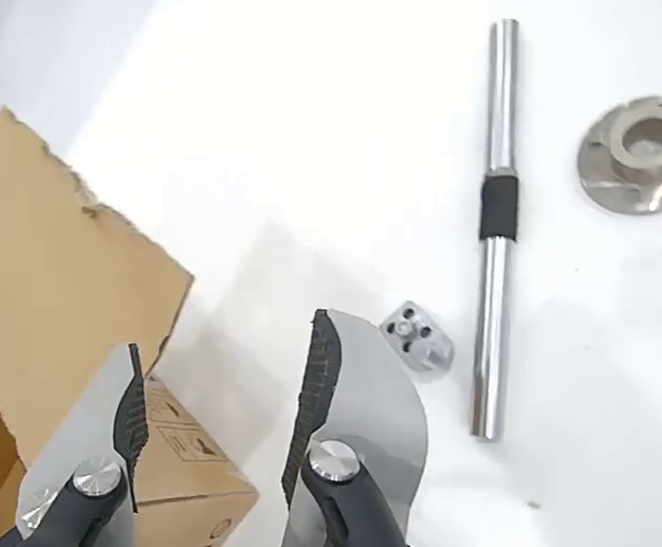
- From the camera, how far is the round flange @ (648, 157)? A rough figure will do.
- 10 in
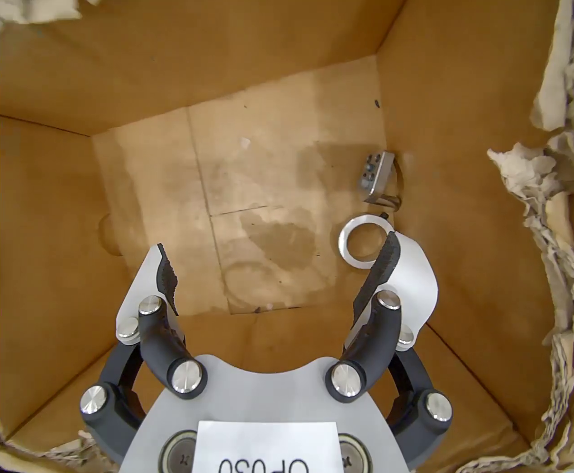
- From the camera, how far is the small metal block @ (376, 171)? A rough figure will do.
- 7 in
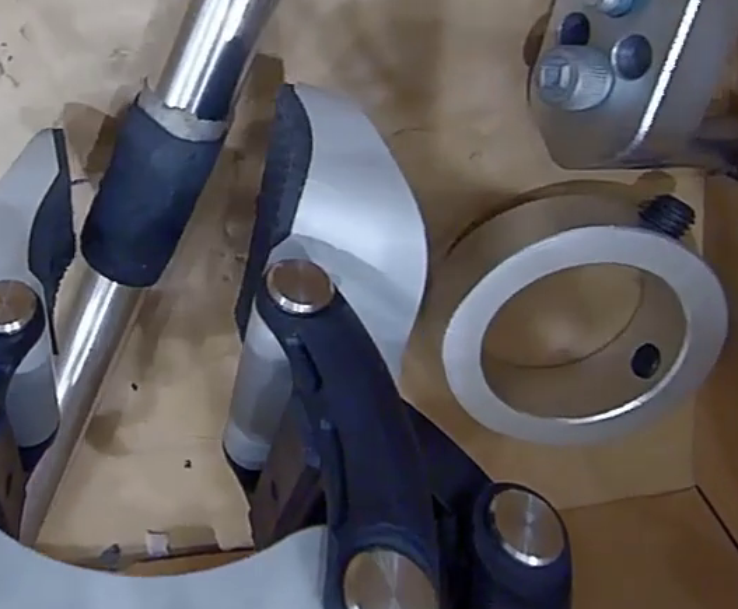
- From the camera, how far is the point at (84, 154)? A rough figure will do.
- 6 in
